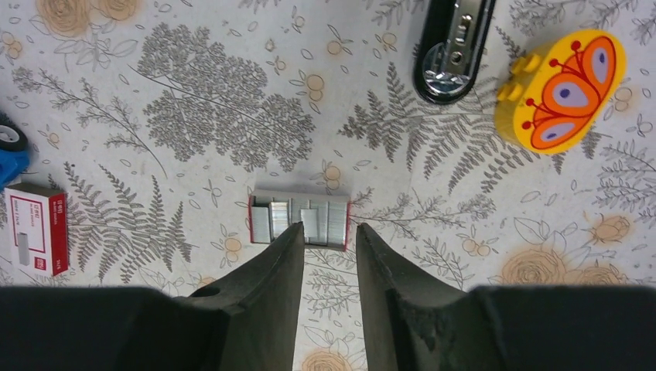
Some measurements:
Which is the far one, the spot at column 77, row 217 or the spot at column 604, row 167? Use a full sentence.
Seen from the camera, of the spot at column 77, row 217 and the spot at column 604, row 167 the further one is the spot at column 77, row 217.
depth of the spot at column 638, row 165
I need it in cm. Use a full sentence.
In this image, the depth of the spot at column 638, row 165 is roughly 20.1 centimetres.
What's the as-the-crow-flies distance from the spot at column 604, row 167 to the spot at column 156, row 304? I need it in cm. Use a full sentence.
The distance from the spot at column 604, row 167 to the spot at column 156, row 304 is 25.4 centimetres.
How far is the spot at column 445, row 111 from where the picture was taken? I need it in cm. Use a full sentence.
The spot at column 445, row 111 has a depth from the camera of 20.8 centimetres.
